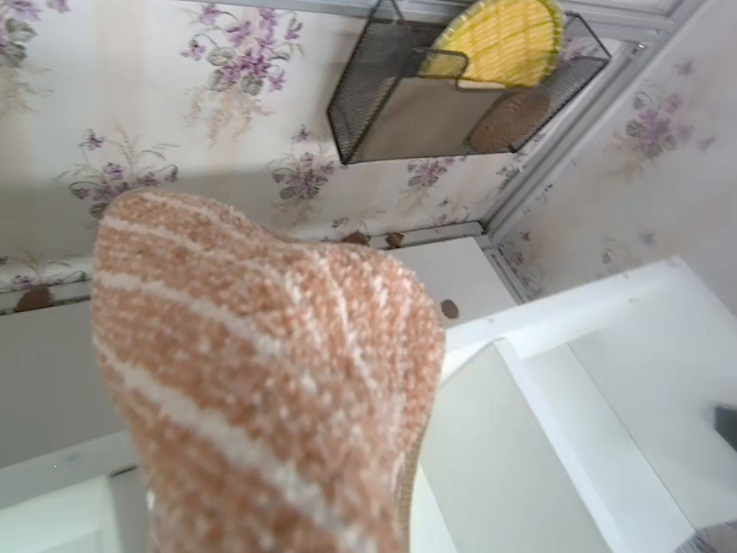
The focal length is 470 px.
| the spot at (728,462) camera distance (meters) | 0.370 |
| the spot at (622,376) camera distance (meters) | 0.414 |
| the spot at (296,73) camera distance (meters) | 0.477 |
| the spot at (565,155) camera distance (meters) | 0.809 |
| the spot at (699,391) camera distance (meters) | 0.373 |
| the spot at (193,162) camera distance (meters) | 0.507 |
